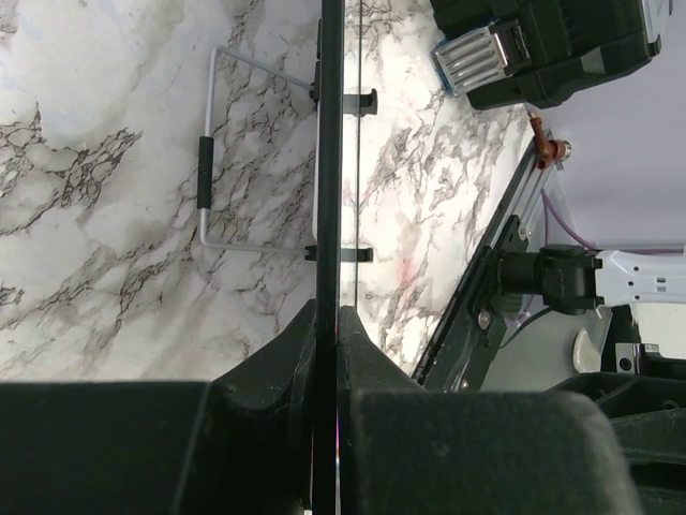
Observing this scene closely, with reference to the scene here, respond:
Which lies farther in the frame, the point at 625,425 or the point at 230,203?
the point at 230,203

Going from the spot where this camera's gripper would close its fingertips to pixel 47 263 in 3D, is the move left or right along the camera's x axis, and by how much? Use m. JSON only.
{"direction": "left", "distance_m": 0.173}

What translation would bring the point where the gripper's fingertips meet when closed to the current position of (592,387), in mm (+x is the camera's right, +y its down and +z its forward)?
(115, 37, 34)

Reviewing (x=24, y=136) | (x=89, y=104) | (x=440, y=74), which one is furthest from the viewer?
(x=440, y=74)

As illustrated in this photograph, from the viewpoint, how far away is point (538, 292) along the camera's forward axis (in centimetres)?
58.6

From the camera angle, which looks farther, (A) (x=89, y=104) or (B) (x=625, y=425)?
(A) (x=89, y=104)

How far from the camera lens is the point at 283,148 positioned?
0.368 m

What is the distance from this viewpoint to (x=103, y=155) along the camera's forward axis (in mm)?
269

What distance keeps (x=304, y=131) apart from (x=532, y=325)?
1.812ft

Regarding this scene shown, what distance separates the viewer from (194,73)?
1.017 feet

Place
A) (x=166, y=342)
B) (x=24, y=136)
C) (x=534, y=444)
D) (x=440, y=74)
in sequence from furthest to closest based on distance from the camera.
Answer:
(x=440, y=74)
(x=166, y=342)
(x=24, y=136)
(x=534, y=444)

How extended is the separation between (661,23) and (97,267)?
0.605m

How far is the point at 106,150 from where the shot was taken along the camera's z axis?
0.888 feet

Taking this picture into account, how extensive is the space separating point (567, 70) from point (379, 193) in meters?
0.255

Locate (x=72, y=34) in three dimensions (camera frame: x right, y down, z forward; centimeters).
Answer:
(-16.9, -14.0, 25.6)

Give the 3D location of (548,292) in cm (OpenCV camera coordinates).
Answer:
(26.8, 3.9, 55.3)

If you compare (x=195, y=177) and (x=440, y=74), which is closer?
(x=195, y=177)

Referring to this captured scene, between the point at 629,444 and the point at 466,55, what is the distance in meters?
0.477

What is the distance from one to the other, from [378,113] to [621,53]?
265 millimetres

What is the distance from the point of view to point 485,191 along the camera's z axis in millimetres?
617

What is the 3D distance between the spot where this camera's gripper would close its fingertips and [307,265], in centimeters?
24.1

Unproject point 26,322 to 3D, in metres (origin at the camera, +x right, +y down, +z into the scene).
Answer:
(-0.187, 0.035, 0.243)

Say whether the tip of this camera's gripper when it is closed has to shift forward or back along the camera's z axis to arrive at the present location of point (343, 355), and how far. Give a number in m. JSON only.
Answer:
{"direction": "back", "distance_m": 0.054}

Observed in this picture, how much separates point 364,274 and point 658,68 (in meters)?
0.560

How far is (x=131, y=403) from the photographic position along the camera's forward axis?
3.3 centimetres

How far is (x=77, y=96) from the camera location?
25.9cm

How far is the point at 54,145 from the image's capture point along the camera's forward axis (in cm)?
25.1
